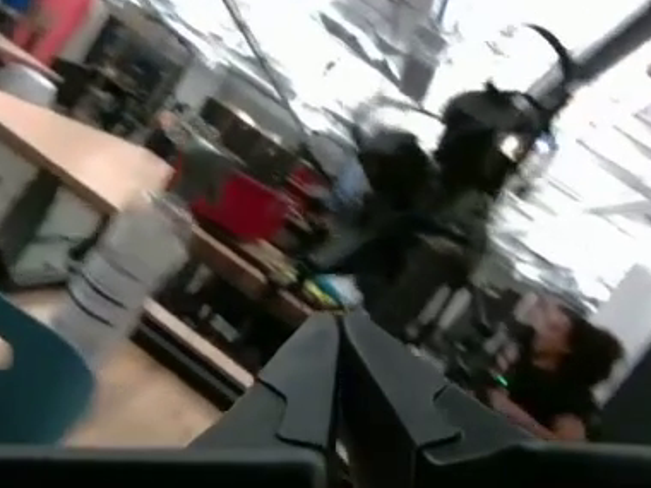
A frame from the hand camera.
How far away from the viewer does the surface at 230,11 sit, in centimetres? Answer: Somewhere near 516.7 centimetres.
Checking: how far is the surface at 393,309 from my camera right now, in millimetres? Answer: Depth: 473 millimetres.
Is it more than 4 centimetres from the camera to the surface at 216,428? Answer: yes
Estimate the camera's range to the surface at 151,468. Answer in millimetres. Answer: Roughly 34 millimetres.
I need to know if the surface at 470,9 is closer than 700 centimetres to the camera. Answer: yes
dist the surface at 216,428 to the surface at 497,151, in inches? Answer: It comes to 19.1 inches.
